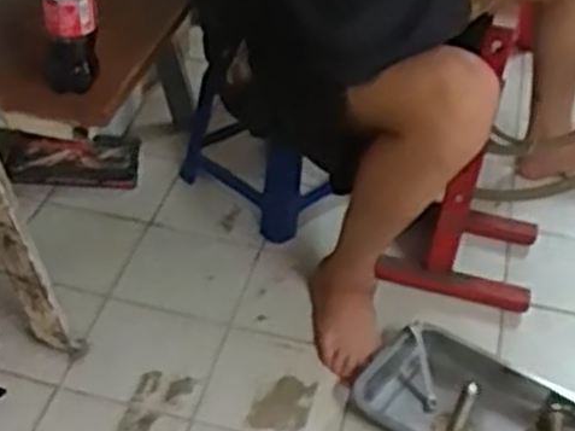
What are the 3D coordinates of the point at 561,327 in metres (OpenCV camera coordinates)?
(0.405, 0.168, 1.441)

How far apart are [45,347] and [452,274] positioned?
62.1cm

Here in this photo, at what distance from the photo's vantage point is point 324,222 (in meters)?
1.572

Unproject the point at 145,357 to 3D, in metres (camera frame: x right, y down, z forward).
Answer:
(-0.199, 0.199, 1.300)

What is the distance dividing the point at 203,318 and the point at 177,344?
66 mm

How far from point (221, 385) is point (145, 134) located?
58.7cm

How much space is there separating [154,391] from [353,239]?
341mm

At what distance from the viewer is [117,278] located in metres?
1.430

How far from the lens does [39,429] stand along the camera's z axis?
46.86 inches

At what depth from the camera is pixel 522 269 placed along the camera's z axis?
5.007 ft

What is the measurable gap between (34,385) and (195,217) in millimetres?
431

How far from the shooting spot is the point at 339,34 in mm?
1101

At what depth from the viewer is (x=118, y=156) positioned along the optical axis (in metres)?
1.593

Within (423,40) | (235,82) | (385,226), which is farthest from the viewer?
(235,82)

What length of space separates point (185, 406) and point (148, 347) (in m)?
0.113

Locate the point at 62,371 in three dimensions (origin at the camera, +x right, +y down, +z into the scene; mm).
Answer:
(-311, 215, 1269)

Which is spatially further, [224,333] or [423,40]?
[224,333]

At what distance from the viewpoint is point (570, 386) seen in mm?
1365

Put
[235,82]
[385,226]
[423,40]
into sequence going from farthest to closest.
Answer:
[235,82] > [385,226] > [423,40]

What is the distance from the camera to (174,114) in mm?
1794

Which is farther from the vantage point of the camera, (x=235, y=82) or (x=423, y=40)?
(x=235, y=82)

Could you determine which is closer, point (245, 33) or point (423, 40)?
point (423, 40)

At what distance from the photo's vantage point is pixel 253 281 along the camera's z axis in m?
1.444
